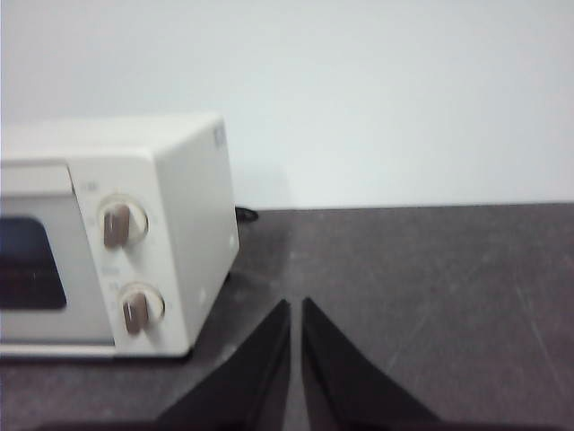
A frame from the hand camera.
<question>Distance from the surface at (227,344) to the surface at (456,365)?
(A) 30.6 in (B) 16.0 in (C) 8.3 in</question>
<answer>C</answer>
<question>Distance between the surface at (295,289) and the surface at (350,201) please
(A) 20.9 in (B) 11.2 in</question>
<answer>B</answer>
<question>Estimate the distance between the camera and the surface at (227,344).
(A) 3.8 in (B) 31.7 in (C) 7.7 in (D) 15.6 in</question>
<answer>D</answer>
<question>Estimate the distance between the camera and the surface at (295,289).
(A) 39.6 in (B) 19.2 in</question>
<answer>B</answer>
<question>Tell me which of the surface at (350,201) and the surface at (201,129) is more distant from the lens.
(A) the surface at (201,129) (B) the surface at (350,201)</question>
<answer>B</answer>
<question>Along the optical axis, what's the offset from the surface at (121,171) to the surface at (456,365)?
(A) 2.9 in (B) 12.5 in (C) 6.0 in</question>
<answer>A</answer>
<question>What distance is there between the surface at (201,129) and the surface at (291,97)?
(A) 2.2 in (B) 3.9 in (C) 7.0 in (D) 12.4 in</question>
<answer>D</answer>
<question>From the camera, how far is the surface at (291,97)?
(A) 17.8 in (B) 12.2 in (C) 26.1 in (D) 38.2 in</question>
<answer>C</answer>
